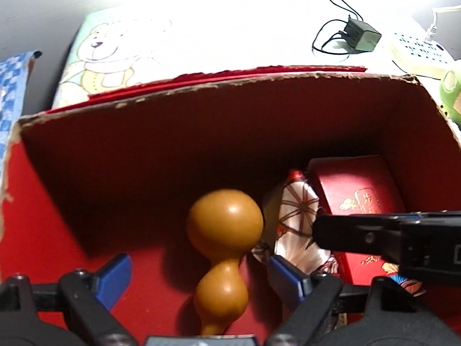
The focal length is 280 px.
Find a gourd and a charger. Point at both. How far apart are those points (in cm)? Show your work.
Gourd: at (224, 260), depth: about 20.0 cm
Charger: at (362, 36), depth: about 34.3 cm
Offset across the image: about 37.6 cm
Depth offset = 34.3 - 20.0 = 14.3 cm
Distance = sqrt(offset across the image^2 + depth offset^2) = sqrt(37.6^2 + 14.3^2) = 40.2 cm
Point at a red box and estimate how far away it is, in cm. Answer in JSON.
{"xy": [15, 203], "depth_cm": 13.3}
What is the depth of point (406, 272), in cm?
7.5
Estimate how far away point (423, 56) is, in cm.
34.2
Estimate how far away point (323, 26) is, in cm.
40.9
